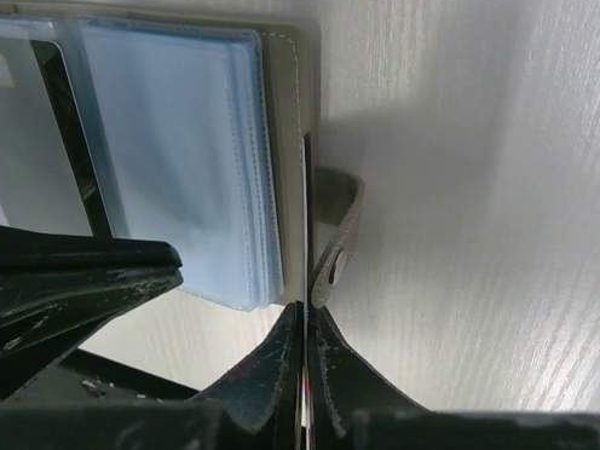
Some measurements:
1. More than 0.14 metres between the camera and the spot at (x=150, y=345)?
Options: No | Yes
Yes
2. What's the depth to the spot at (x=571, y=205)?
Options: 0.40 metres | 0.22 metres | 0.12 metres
0.12 metres
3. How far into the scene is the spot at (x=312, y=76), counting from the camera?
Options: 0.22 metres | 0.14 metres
0.14 metres
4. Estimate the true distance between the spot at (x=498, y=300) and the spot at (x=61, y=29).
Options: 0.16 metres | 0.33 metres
0.16 metres
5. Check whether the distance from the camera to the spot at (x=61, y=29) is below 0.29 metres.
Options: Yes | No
Yes
